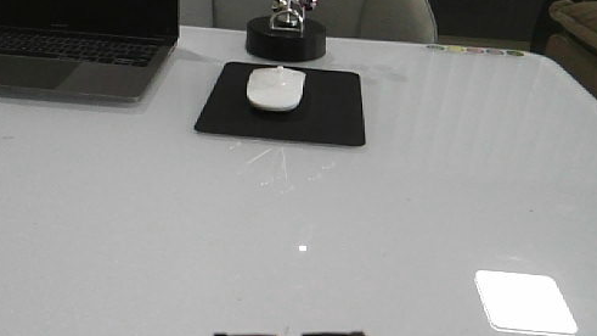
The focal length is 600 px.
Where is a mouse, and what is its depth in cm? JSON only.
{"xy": [274, 90], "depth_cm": 60.7}
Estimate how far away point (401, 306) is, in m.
0.372
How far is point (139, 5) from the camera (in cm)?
75.5
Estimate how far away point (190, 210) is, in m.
0.449
